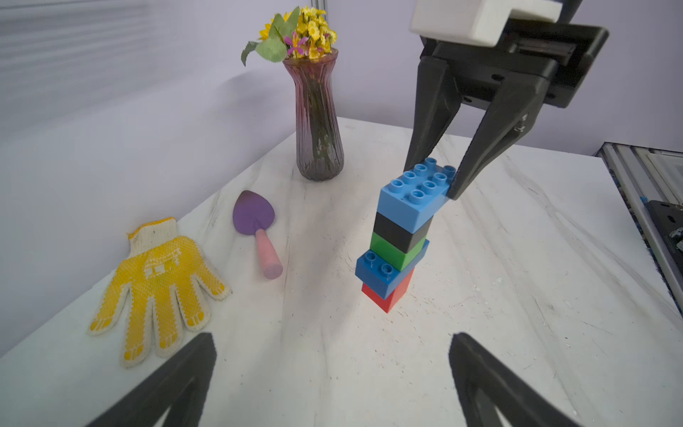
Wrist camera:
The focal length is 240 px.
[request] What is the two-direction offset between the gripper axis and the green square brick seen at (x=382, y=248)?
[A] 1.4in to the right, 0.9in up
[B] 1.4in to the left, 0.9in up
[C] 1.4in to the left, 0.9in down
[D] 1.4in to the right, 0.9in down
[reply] D
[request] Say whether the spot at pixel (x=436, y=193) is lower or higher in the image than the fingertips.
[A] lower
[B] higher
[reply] B
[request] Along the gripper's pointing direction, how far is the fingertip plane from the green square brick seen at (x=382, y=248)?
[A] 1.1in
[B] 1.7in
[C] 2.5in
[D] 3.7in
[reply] D
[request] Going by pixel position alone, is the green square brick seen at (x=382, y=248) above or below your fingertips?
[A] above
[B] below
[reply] A
